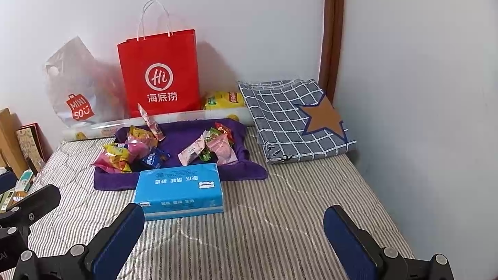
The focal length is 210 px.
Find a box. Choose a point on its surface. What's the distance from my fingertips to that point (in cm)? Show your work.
Where the fingertips would meet: pixel (236, 203), depth ≈ 12.9 cm
Box: pixel (180, 191), depth ≈ 34.8 cm
Ahead = object depth − fingertip depth = 34.8 − 12.9 = 21.9 cm
Right of the fingertips ≈ -9.3 cm
Down from the fingertips ≈ 4.1 cm
Straight-line distance = √(ahead² + right² + down²) = √(21.9² + (-9.3)² + 4.1²) = 24.1 cm
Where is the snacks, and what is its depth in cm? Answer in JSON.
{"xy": [126, 153], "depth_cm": 41.6}
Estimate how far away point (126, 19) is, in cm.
54.4
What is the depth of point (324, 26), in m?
0.634
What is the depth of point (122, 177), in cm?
40.6
